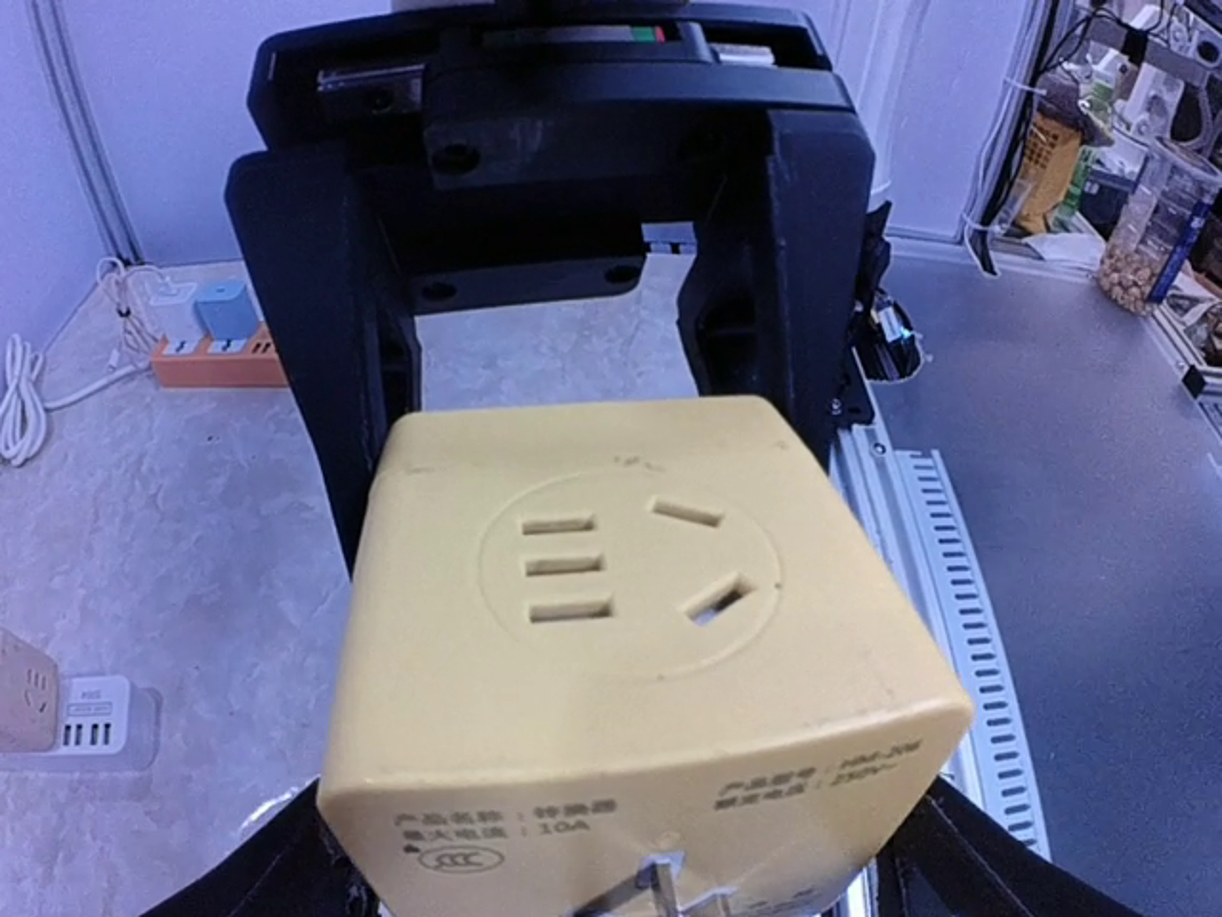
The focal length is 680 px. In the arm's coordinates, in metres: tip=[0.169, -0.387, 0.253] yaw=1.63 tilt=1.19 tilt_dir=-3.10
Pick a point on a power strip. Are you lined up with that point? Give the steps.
Power strip: at (107, 715)
Spot straight below the gripper: (621, 793)
Offset right in the picture: about -0.280 m
Offset up in the picture: about 0.063 m
Picture right, in the arm's axes = (cos(yaw), sin(yaw)) = (cos(1.63), sin(1.63)) = (-0.059, 0.998)
Picture up, in the arm's axes = (-sin(yaw), cos(yaw)) = (-0.998, -0.059)
Move = offset right * picture right + offset up * picture up = -0.280 * (-0.059, 0.998) + 0.063 * (-0.998, -0.059) = (-0.046, -0.283) m
Target = tip + move = (0.169, -0.387) + (-0.046, -0.283) = (0.123, -0.670) m
Distance to move = sqrt((-0.046)^2 + (-0.283)^2) = 0.287 m
Lined up (within 0.02 m)? 0.287 >= 0.02, so no
